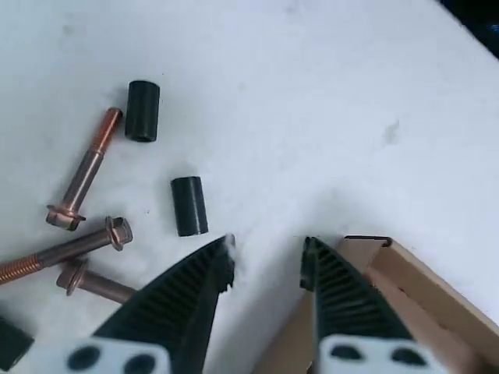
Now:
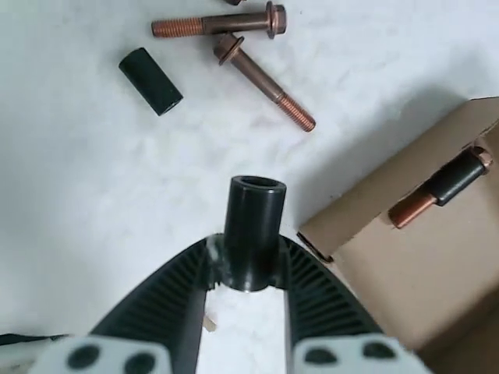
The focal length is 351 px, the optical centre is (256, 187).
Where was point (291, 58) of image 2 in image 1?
[150, 257]
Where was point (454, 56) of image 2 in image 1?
[316, 199]
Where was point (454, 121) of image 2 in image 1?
hidden
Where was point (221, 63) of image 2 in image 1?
[68, 292]
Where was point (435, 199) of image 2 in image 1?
hidden
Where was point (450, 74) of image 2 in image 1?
[318, 217]
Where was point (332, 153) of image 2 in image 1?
[223, 335]
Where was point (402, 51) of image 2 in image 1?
[263, 212]
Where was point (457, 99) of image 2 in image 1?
[334, 237]
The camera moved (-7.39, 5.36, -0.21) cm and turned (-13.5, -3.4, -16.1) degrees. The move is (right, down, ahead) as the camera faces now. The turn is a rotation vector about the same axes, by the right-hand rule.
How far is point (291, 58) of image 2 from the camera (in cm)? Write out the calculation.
Same point in image 1: (150, 257)
Lens distortion: small
Without the rotation = (150, 257) rotated by (13.5, 3.4, 16.1) degrees = (170, 146)
Disparity in x = 170 - 291 = -121 px
Pixels from centre = 170 - 256 = -86 px
Depth = (focal length × move right - pixels from centre × move ahead) / disparity = (351 × (-7.39) - (-86) × (-0.21)) / (-121) = (-2593.89 - 18.06) / (-121) = -2611.95 / (-121) = 21.6 cm
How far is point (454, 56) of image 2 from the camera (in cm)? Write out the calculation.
Same point in image 1: (316, 199)
Lens distortion: small
Without the rotation = (316, 199) rotated by (13.5, 3.4, 16.1) degrees = (344, 136)
Disparity in x = 344 - 454 = -110 px
Pixels from centre = 344 - 256 = 88 px
Depth = (focal length × move right - pixels from centre × move ahead) / disparity = (351 × (-7.39) - 88 × (-0.21)) / (-110) = (-2593.89 - (-18.48)) / (-110) = -2575.41 / (-110) = 23.4 cm
